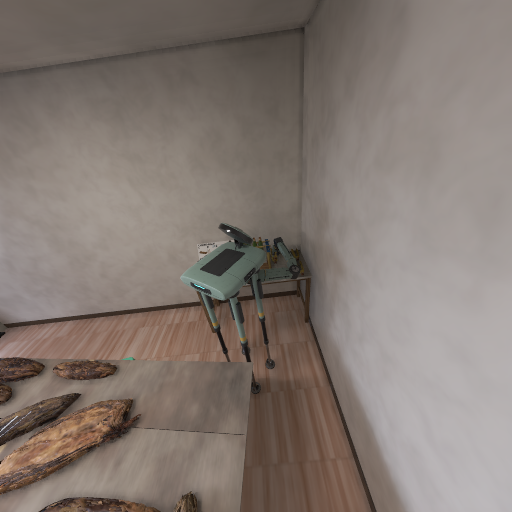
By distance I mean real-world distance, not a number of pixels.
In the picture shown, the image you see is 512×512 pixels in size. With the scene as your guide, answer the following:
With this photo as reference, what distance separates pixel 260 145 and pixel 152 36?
36.63 inches

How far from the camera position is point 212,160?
5.734 feet

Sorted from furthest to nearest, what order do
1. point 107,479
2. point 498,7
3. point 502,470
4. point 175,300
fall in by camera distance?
point 175,300
point 107,479
point 502,470
point 498,7

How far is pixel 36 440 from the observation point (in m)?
1.01

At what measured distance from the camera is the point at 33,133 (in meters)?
1.58

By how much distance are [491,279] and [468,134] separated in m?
0.32

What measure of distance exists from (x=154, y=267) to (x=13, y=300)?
2032mm

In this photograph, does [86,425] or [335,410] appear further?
[335,410]

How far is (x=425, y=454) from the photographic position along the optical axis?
2.208 feet

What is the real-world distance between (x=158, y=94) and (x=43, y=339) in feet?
10.94

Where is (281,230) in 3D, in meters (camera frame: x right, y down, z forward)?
(0.288, -0.288, 2.164)

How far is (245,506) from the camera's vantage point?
1.23m

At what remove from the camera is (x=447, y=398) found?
55.9cm

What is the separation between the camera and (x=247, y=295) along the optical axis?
2691 mm

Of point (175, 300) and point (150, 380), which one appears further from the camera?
point (175, 300)

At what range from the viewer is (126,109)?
1523 mm

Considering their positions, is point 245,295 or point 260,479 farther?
point 245,295

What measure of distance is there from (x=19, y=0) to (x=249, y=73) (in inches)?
46.22

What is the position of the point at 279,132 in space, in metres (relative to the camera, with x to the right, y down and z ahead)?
(0.202, -1.064, 1.653)

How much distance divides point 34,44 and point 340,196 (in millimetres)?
1950

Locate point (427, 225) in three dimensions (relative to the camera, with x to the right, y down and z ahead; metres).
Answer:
(0.496, -0.088, 0.555)

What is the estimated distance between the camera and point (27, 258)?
2214mm

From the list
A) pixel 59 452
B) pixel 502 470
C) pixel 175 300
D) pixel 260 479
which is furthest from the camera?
pixel 175 300
